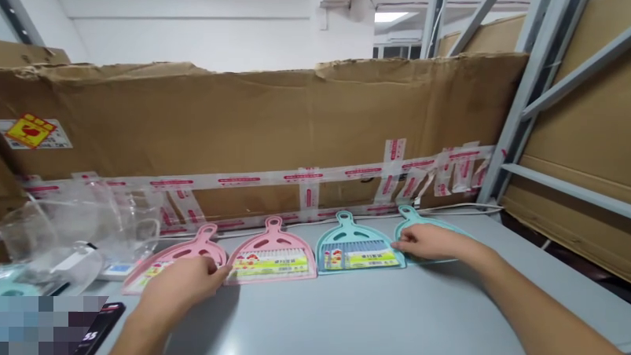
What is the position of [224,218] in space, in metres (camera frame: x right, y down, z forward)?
(-0.218, 0.129, 0.605)

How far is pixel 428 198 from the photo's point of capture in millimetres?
685

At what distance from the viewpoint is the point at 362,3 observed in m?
2.595

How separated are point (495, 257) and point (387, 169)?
27.6 cm

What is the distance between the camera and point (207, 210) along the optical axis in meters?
0.577

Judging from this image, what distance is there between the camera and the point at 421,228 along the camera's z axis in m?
0.467

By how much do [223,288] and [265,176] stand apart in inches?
10.94

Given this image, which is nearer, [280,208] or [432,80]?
[432,80]

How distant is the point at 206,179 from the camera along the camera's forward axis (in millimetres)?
512

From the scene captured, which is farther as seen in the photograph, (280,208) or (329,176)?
(280,208)

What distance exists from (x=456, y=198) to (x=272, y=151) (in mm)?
535

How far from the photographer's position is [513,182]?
0.636m

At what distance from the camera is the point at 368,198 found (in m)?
0.639

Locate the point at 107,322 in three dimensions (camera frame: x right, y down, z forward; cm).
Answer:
(-31.3, 28.8, 39.1)

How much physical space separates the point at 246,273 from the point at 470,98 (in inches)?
25.29

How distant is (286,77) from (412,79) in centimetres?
23.4

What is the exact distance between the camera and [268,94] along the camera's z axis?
42.3 cm

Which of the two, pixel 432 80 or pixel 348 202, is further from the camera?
pixel 348 202

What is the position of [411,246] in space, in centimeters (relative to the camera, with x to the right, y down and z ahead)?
(17.2, 16.5, 46.4)

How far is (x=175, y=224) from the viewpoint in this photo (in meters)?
0.595

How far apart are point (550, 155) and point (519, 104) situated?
160 millimetres
